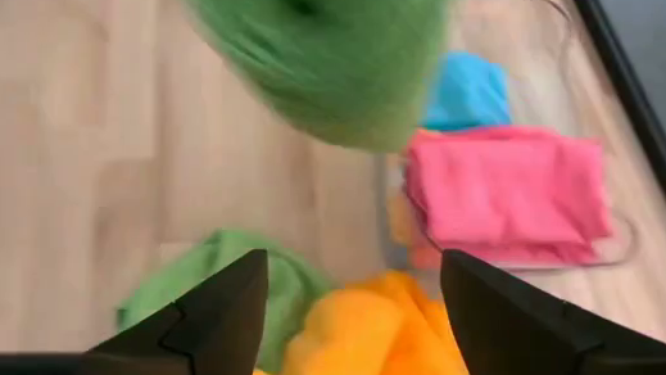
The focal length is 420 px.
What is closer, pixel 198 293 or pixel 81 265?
pixel 198 293

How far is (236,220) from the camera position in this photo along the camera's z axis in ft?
1.168

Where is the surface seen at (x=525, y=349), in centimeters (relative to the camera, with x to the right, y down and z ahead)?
(3.3, 2.8, 7.2)

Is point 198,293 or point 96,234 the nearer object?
point 198,293

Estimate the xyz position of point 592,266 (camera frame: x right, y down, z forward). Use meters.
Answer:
(0.251, 0.077, 0.407)

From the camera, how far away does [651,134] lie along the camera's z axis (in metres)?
0.481

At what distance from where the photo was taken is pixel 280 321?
11.78 inches

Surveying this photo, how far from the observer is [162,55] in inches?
15.98

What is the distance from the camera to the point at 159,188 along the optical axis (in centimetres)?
35.3

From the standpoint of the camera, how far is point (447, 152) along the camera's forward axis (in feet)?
0.999

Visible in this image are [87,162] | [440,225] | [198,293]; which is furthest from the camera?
[87,162]

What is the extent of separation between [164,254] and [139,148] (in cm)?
10.1

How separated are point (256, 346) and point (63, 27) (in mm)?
435

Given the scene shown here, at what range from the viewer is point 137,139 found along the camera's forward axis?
367mm

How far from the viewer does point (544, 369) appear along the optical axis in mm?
67

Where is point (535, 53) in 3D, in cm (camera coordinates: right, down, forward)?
(24.5, -16.2, 51.2)

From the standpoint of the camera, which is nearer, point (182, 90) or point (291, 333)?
point (291, 333)

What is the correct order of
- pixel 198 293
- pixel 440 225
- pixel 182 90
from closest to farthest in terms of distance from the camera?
1. pixel 198 293
2. pixel 440 225
3. pixel 182 90

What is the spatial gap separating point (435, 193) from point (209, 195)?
0.192 m

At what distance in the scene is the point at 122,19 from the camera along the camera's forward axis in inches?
16.27

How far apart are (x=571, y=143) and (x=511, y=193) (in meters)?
0.082

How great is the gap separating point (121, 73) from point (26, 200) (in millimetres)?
142
